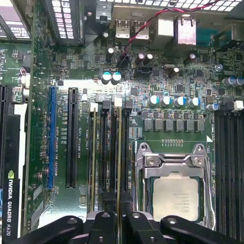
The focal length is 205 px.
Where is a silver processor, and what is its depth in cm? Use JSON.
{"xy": [176, 199], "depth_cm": 18.6}
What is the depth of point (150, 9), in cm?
16.7
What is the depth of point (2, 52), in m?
0.189
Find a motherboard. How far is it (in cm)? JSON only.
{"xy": [176, 89], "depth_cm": 20.1}
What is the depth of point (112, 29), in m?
0.191
